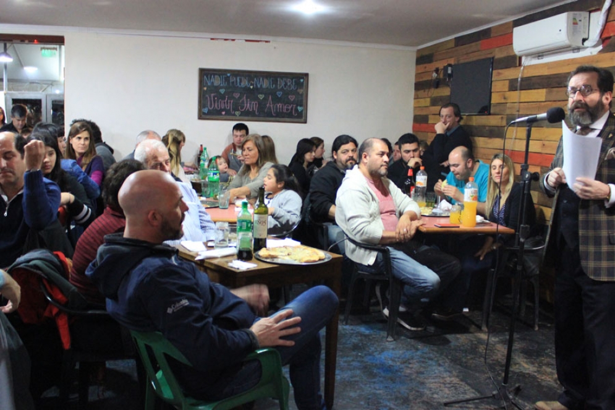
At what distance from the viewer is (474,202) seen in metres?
3.92

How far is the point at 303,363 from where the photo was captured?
7.23ft

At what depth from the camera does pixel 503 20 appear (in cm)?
568

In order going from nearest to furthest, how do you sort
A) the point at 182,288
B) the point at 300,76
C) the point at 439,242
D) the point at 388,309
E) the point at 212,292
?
the point at 182,288 < the point at 212,292 < the point at 388,309 < the point at 439,242 < the point at 300,76

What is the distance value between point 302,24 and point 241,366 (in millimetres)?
5299

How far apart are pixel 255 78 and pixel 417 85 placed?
2.25m

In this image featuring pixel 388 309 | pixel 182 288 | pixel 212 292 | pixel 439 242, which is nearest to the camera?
pixel 182 288

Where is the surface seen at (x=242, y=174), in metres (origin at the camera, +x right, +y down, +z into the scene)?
(-0.58, -0.28, 5.04)

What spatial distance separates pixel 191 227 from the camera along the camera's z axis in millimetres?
3188

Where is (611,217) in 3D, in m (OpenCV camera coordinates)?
(1.30, 0.06, 2.40)

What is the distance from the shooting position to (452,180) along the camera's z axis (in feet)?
17.2

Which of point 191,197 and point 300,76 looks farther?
point 300,76

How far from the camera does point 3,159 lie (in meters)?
2.69

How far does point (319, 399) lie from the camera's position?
2258 millimetres

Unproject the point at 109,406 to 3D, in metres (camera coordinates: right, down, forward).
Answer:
(-0.96, 0.98, 2.71)

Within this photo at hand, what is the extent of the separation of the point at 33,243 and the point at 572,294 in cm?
254

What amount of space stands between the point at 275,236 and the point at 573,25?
306 cm

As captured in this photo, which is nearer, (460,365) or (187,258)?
(187,258)

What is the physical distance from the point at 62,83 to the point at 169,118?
12.1 ft

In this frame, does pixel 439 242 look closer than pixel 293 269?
No

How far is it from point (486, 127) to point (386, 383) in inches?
146

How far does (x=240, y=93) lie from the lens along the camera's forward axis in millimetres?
7531

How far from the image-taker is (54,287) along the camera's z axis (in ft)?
7.25
